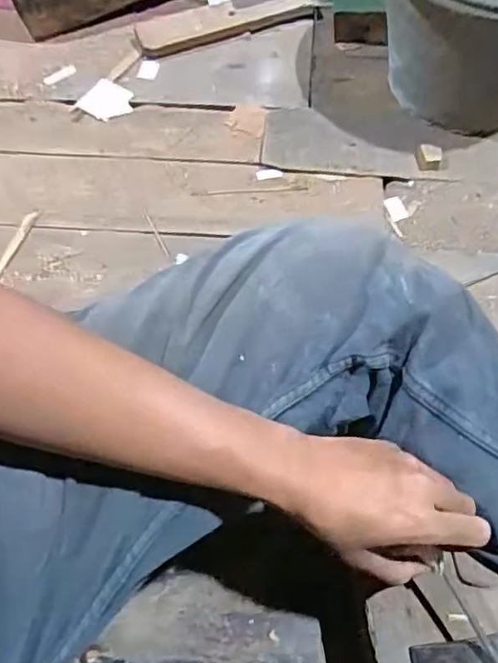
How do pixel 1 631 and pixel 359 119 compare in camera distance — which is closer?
pixel 1 631

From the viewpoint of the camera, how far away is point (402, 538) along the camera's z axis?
336 millimetres

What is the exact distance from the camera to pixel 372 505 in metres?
0.342

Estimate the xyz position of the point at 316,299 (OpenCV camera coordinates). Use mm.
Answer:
(46, -20, 375)

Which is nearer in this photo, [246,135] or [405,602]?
[405,602]

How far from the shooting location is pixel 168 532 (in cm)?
37.3

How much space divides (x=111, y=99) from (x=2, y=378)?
0.623 m

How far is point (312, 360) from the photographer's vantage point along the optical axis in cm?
37.9

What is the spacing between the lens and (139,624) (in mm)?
502

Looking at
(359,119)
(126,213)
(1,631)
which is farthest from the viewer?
(359,119)

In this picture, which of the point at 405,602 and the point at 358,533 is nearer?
the point at 358,533

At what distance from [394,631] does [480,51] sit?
59.8cm

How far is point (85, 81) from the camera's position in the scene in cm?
83.9

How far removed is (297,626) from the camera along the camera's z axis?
1.608 ft

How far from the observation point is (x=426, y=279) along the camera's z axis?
1.308 feet

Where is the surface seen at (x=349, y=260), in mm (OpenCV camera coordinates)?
(68, -46, 379)

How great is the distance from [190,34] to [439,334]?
0.664 metres

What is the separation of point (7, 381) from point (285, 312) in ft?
0.544

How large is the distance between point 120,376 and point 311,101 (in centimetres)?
60.7

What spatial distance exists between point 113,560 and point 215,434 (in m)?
0.105

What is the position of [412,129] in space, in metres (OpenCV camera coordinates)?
(0.220, -0.267, 0.759)

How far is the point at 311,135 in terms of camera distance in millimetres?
749

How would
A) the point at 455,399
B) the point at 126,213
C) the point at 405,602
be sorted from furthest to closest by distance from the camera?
1. the point at 126,213
2. the point at 405,602
3. the point at 455,399
